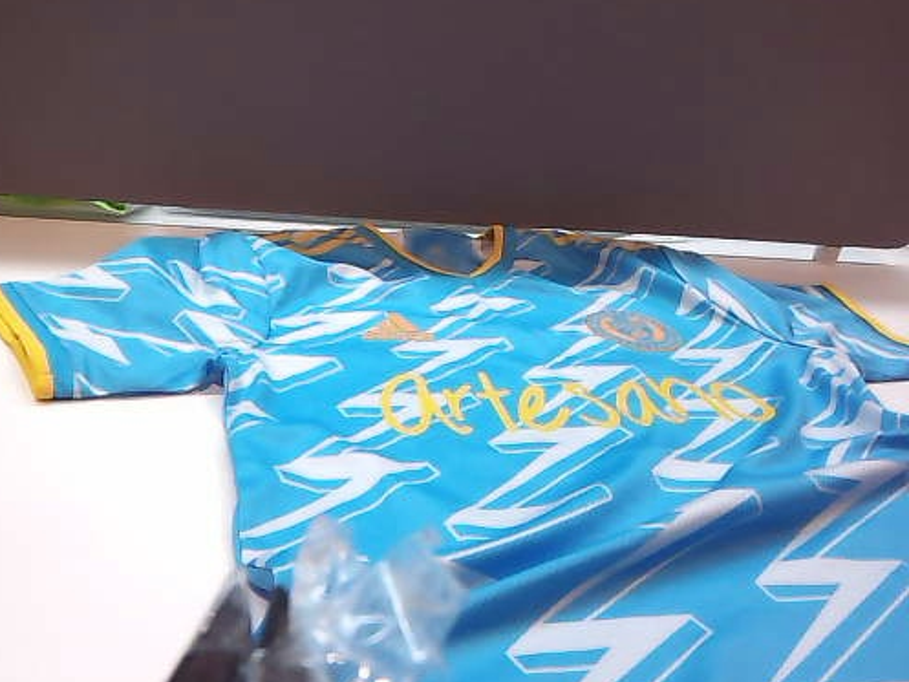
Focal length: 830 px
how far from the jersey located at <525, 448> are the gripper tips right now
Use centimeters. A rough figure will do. About 40 centimeters.
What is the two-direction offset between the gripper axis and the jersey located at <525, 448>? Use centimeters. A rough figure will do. Right by 11 centimeters, down by 24 centimeters.
